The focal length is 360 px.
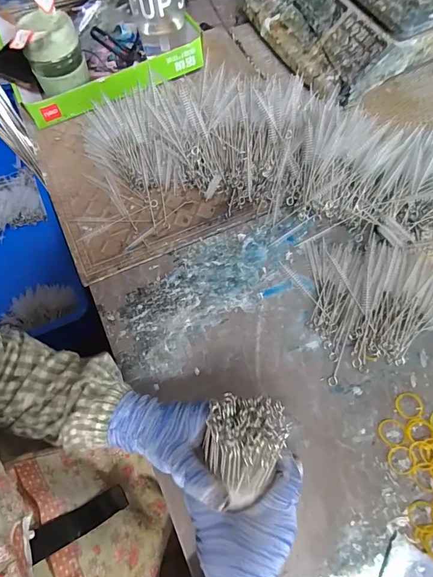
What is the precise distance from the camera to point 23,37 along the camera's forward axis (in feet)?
1.578

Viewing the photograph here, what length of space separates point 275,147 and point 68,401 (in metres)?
0.406

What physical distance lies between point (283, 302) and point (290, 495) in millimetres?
232

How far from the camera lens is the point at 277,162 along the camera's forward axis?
509 mm

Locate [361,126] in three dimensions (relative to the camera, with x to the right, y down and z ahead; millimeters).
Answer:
(174, -195, 467)

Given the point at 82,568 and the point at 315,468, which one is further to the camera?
the point at 315,468

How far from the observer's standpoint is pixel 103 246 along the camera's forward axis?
1.675ft

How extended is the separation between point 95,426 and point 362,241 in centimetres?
41.3

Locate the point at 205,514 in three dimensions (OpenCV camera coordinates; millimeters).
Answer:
(-11, 201, 315)

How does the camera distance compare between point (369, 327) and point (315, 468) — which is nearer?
point (315, 468)

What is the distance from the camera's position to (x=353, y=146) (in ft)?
1.562

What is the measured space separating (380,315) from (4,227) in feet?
3.556

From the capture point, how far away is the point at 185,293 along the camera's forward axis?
0.487m

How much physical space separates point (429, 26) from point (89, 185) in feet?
1.742

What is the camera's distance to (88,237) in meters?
0.512

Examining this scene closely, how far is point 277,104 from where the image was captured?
492 mm

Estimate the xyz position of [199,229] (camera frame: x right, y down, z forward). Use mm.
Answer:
(-27, -83, 526)

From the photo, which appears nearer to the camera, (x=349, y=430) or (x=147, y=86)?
(x=349, y=430)

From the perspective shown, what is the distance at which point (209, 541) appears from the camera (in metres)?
0.305

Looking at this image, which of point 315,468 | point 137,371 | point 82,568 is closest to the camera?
point 82,568

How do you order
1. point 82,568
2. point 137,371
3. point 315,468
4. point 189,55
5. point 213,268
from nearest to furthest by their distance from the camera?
point 82,568 < point 315,468 < point 137,371 < point 213,268 < point 189,55

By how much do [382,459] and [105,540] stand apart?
0.995 feet

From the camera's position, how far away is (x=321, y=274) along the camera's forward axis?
490 mm
